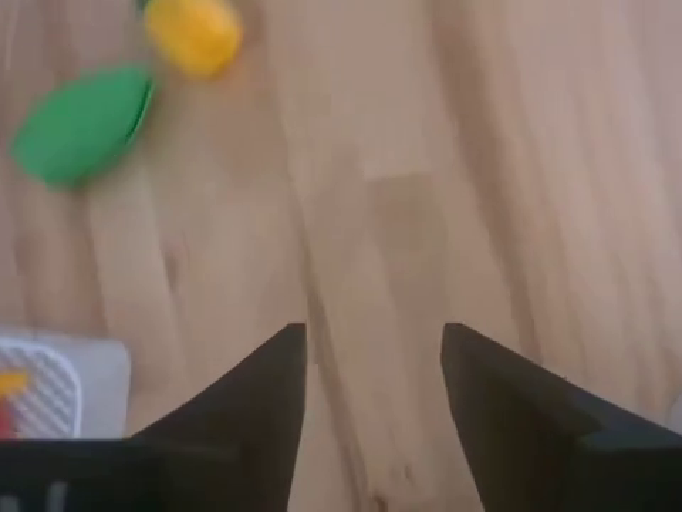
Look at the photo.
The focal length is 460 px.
Question: distance from camera to the point at x=498, y=84? Tell me briefly.
Answer: 314 millimeters, roughly.

Question: Estimate the distance between the camera and the point at x=246, y=367. Answer in a sentence.
Answer: The point at x=246, y=367 sits about 80 millimeters away.

Question: i need the depth for the point at x=570, y=418
Tell me briefly.
Answer: 63 millimeters.

